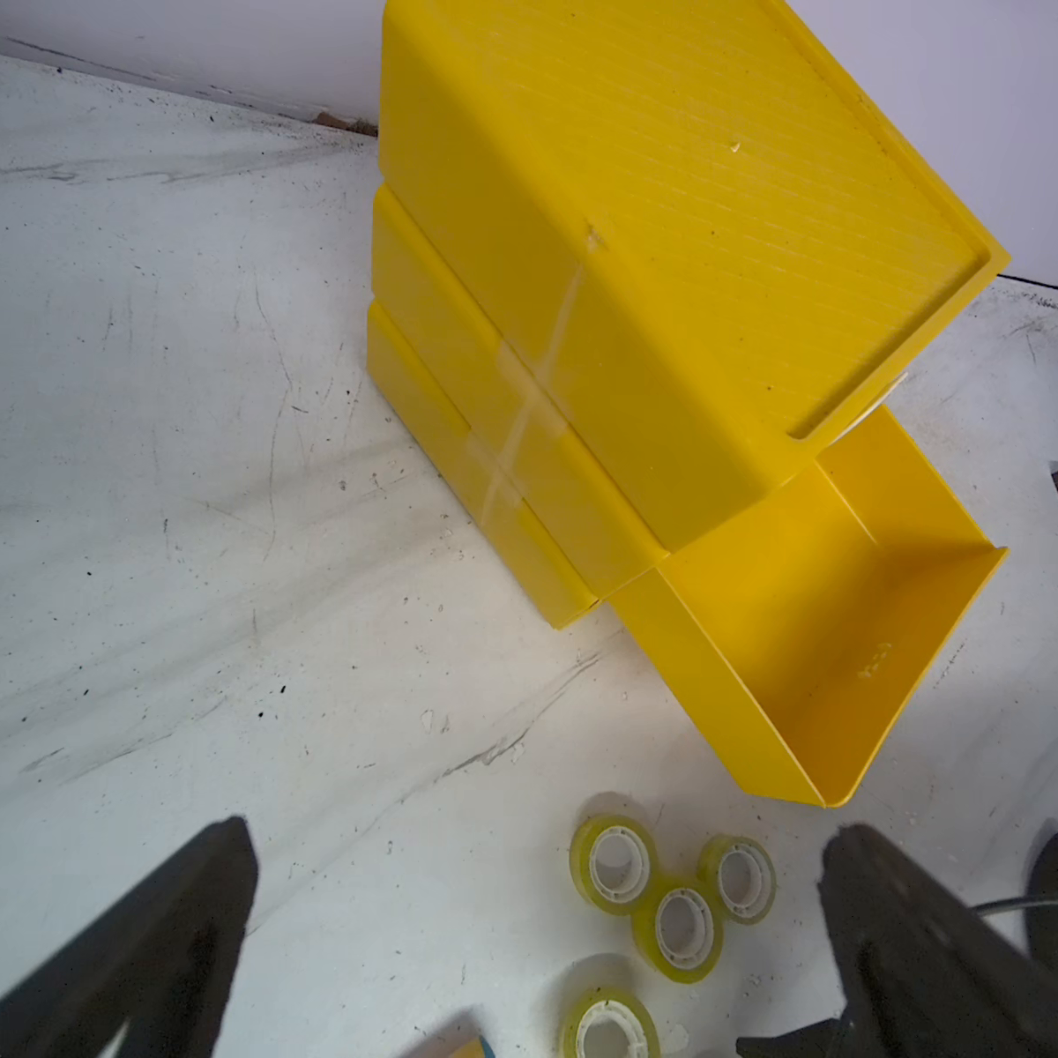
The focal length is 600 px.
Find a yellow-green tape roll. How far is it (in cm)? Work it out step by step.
Position in the image: (615, 868)
Edges: (570, 865), (656, 865)
Apparent size = 656 - 570 = 86 px
Actual size ≈ 5.0 cm
Distance = focal length * actual size / apparent size = 600 * 5.0 / 86 = 34.9 cm
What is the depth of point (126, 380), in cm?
35.2
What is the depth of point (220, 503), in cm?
34.5
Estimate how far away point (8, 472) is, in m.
0.318
